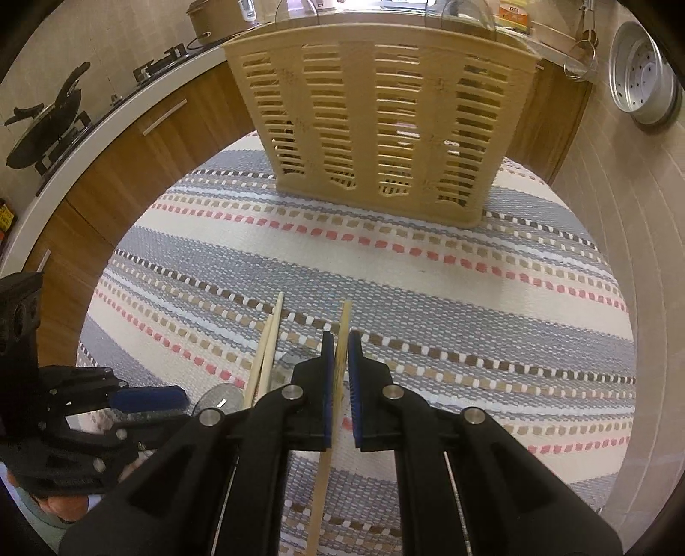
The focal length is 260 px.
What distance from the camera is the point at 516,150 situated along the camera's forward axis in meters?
0.80

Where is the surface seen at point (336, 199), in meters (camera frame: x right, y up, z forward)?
(-0.004, 0.065, 0.212)

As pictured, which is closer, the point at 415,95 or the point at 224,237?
the point at 415,95

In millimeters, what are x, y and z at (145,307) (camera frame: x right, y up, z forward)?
(-182, -27, 195)

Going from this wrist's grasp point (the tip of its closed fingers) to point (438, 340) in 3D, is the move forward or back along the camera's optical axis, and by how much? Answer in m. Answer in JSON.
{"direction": "forward", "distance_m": 0.029}

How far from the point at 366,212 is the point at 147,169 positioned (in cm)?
58.7

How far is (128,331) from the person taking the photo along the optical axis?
18.6 cm

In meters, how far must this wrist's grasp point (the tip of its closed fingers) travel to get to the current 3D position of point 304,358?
0.04

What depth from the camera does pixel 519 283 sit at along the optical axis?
166 millimetres

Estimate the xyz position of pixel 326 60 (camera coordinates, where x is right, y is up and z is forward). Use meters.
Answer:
(-0.008, 0.115, 0.104)

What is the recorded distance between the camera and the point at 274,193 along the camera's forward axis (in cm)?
23.2

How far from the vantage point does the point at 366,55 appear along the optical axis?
3.79 inches

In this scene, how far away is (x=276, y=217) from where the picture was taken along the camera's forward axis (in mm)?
217

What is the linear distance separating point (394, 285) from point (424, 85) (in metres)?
0.13

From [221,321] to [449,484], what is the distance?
0.589ft

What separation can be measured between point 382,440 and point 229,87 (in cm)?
83.4

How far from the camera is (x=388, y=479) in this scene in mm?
123

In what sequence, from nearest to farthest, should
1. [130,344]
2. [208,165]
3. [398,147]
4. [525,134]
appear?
1. [398,147]
2. [130,344]
3. [208,165]
4. [525,134]

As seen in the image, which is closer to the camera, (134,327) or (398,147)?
(398,147)

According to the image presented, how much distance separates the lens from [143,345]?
178 mm

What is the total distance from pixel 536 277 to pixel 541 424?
0.367 feet

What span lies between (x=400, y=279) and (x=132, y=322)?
0.24 m

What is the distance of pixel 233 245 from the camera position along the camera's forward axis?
8.29 inches

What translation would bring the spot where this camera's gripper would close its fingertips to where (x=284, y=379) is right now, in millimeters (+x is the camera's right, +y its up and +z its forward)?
(-38, -29, 29)

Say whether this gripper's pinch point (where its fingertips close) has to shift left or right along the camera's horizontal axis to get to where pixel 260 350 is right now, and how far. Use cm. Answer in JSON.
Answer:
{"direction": "left", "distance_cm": 5.6}

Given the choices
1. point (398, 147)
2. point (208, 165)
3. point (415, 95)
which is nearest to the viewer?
point (415, 95)

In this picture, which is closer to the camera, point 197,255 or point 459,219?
point 459,219
